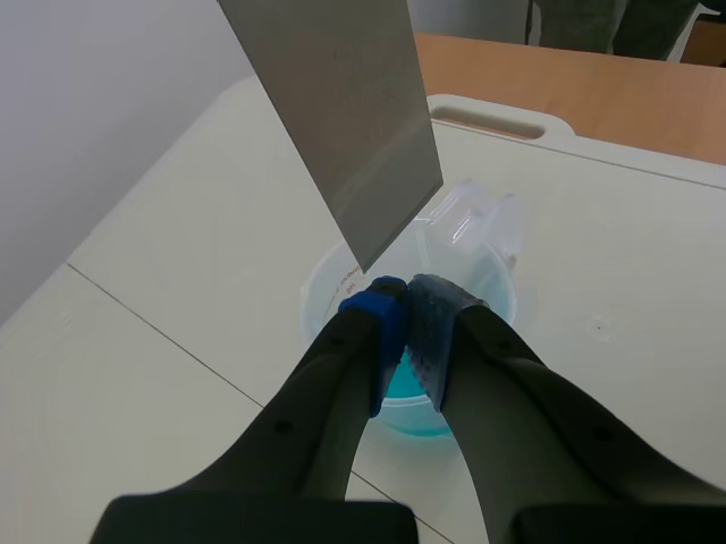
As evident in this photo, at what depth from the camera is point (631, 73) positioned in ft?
2.009

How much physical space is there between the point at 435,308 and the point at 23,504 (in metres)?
0.342

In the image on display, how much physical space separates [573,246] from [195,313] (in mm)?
271

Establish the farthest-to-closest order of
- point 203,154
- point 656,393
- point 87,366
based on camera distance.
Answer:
point 203,154
point 87,366
point 656,393

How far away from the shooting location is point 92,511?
11.13 inches

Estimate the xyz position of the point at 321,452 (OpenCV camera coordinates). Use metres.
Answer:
(-0.007, 0.026, 0.067)

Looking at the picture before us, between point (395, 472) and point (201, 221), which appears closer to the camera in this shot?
point (395, 472)

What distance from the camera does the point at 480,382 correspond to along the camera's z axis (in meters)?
0.092

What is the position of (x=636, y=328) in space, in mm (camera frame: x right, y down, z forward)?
(149, 26, 243)

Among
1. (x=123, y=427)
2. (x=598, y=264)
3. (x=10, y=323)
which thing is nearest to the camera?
(x=598, y=264)

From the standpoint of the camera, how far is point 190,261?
0.368 m

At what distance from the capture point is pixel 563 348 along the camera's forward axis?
0.819 feet

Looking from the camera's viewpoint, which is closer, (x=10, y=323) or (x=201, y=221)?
(x=201, y=221)

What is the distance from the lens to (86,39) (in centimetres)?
46.3

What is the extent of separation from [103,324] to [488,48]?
68.2cm

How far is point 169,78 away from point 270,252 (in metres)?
0.344

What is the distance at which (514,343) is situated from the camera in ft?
0.307

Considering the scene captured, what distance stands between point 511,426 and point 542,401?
0.035 ft

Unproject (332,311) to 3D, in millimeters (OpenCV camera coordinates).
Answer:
(-17, 15, 222)

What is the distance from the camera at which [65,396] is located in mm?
335

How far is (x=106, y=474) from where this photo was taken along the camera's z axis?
29.3cm

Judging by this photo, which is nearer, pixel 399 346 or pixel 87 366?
pixel 399 346
